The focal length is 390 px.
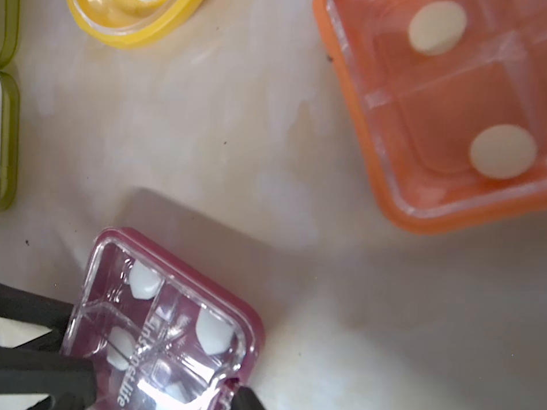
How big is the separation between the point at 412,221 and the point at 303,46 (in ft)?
0.199

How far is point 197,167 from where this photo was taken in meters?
0.143

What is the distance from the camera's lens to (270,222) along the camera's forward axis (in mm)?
134

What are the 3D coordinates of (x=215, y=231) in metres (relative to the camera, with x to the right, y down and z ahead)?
(-0.021, 0.009, 0.140)

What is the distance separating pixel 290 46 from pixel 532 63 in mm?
59

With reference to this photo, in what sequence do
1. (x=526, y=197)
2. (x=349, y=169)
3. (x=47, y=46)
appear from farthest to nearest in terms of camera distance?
1. (x=47, y=46)
2. (x=349, y=169)
3. (x=526, y=197)

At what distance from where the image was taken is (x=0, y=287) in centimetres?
13.9

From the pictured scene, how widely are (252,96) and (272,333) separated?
2.93 inches

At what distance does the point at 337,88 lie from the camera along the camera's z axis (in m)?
0.128

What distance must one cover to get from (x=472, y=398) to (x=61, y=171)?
0.166 m

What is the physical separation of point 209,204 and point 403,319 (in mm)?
67

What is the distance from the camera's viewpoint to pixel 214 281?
0.459 feet

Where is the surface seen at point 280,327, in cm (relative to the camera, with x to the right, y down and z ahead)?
(0.1, 3.7, 13.3)

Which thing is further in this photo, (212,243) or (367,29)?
(212,243)

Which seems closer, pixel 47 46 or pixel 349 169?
pixel 349 169

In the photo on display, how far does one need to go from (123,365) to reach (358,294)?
3.57 inches

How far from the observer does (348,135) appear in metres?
0.127

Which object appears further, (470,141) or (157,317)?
(157,317)

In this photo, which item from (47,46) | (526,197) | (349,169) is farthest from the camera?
(47,46)

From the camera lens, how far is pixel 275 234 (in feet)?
0.439

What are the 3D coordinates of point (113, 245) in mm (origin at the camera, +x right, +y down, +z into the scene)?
(-62, 15, 140)

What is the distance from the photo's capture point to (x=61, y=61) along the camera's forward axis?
166mm

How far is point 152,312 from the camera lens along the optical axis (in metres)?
0.141
